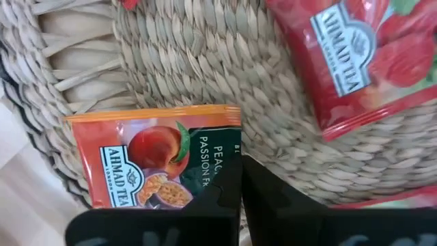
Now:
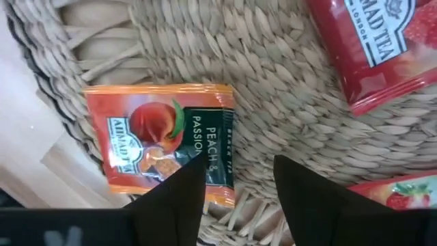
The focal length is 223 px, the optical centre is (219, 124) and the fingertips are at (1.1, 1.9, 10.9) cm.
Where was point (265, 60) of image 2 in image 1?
[243, 83]
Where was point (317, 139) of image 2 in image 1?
[291, 161]
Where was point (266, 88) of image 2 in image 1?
[244, 110]
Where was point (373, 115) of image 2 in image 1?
[341, 141]
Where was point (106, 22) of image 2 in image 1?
[87, 34]
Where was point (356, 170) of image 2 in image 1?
[327, 194]
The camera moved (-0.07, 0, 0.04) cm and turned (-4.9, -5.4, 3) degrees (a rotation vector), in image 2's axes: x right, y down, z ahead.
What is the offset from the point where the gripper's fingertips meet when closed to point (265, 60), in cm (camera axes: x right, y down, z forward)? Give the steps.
Match in image 1: (243, 83)
Lens distortion: small
Corrected for the turn = (243, 83) rotated by (4.9, 5.4, -3) degrees = (262, 60)
Disparity in x = 262 - 265 = -3 px, too small to triangulate
Estimated depth: about 9.4 cm
Right of the camera = (x - centre x) * depth / focal length = (265 - 219) * 9.4 / 223 = 1.9 cm
Down from the camera = (y - centre y) * depth / focal length = (60 - 124) * 9.4 / 223 = -2.7 cm
Offset = (right, down, depth) - fingertips = (1.9, -2.7, 9.4) - (1.1, 1.9, 10.9) = (0.8, -4.6, -1.5) cm
Between the fingers? no
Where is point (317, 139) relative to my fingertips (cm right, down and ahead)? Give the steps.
Match in image 1: (291, 161)
Lens distortion: small
Corrected for the turn = (291, 161) rotated by (4.9, 5.4, -3) degrees = (316, 138)
Disparity in x = 316 - 317 = -1 px, too small to triangulate
Estimated depth: about 10.1 cm
Right of the camera = (x - centre x) * depth / focal length = (317 - 219) * 10.1 / 223 = 4.4 cm
Down from the camera = (y - centre y) * depth / focal length = (139 - 124) * 10.1 / 223 = 0.7 cm
Offset = (right, down, depth) - fingertips = (4.4, 0.7, 10.1) - (1.1, 1.9, 10.9) = (3.3, -1.2, -0.8) cm
Between the fingers? maybe
